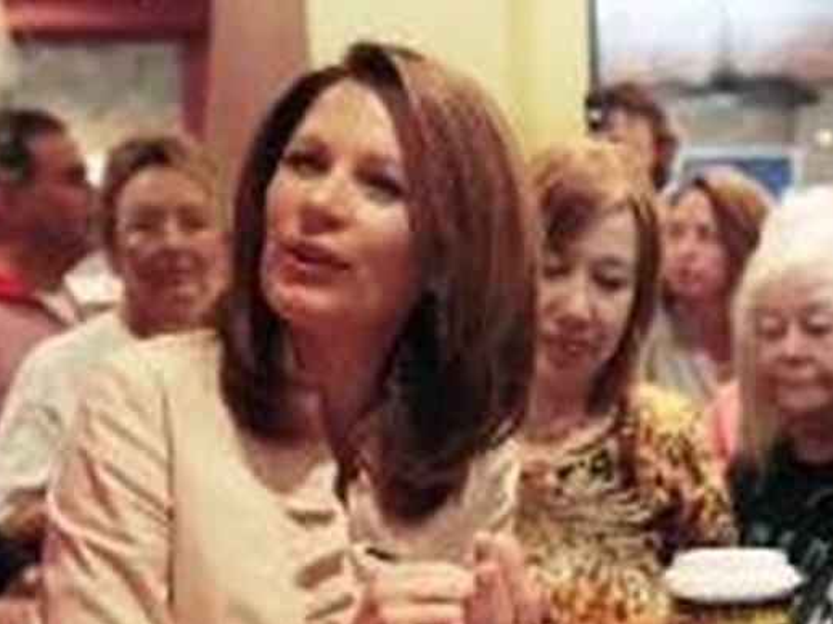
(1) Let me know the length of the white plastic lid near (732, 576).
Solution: 0.3 feet.
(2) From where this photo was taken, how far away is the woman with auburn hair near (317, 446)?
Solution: 7.0 feet.
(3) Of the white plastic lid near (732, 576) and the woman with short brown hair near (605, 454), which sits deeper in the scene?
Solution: The woman with short brown hair.
